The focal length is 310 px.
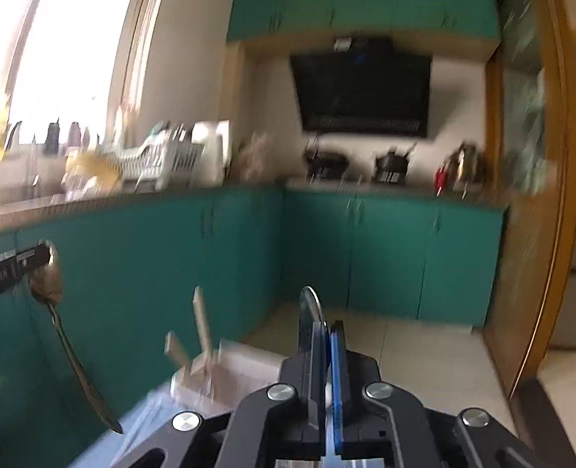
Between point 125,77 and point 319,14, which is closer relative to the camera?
point 125,77

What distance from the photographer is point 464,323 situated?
62.24 inches

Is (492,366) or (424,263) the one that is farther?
(424,263)

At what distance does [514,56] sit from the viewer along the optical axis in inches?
46.91

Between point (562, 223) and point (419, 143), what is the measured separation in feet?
4.354

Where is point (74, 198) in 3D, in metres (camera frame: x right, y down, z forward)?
(-0.518, -0.092, 0.611)

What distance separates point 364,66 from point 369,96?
8.45 inches

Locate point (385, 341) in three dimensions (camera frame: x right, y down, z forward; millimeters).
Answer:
(514, 575, 1522)

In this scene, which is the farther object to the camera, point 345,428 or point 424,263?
point 424,263

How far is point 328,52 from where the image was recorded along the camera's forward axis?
68.45 inches

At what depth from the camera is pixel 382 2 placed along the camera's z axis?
148.8 cm

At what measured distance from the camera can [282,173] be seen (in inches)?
92.24

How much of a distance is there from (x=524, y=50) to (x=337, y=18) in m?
1.136

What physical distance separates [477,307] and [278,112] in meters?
1.970

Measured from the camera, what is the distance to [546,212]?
92.1 cm

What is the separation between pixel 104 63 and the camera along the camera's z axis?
117.9cm

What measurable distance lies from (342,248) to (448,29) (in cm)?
152.4

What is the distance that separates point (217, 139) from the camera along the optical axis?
126.2 cm

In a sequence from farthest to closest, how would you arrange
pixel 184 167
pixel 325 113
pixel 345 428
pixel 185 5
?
pixel 325 113 > pixel 185 5 > pixel 184 167 > pixel 345 428

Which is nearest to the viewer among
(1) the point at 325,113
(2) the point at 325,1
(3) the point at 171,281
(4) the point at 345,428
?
(4) the point at 345,428

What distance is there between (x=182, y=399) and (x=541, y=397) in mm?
1471

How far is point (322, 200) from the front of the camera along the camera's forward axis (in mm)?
1758

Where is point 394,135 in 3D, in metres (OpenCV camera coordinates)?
(0.722, -0.699, 1.992)
